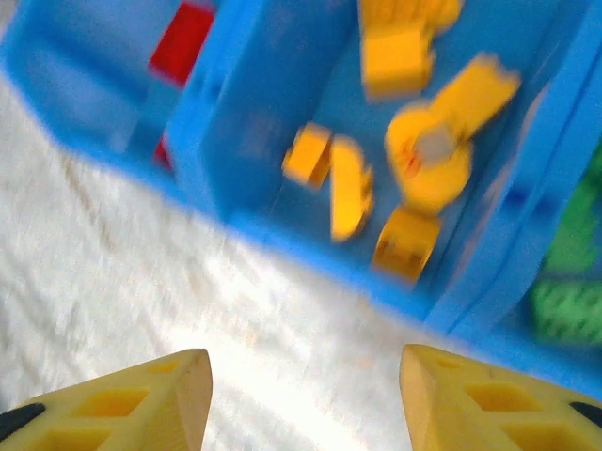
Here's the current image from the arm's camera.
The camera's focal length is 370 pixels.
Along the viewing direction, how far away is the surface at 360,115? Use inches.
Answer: 10.7 inches or so.
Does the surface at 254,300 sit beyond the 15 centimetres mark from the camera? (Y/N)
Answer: Y.
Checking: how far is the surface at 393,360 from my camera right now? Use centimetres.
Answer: Close to 24.6 centimetres.
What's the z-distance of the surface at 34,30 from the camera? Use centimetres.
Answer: 23.0 centimetres or so.
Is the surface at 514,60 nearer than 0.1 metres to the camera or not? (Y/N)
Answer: N.
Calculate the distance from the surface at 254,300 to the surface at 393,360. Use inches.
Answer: Straight line: 4.3 inches.
